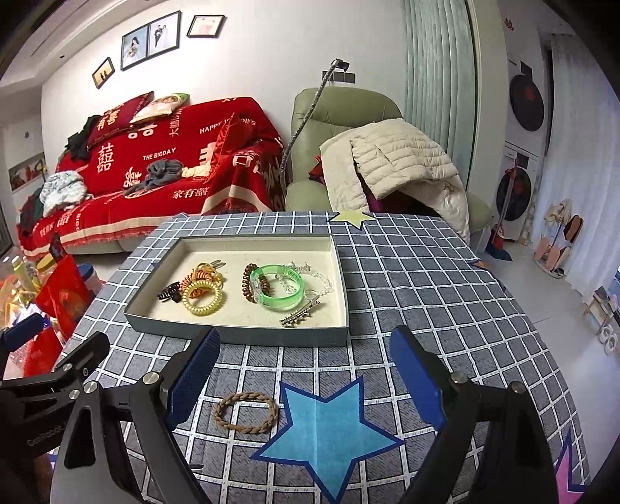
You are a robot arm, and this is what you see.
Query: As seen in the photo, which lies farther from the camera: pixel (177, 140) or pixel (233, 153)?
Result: Pixel (177, 140)
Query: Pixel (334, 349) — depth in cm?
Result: Approximately 25.9 cm
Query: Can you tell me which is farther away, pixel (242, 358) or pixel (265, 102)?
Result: Pixel (265, 102)
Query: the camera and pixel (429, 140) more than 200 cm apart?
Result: No
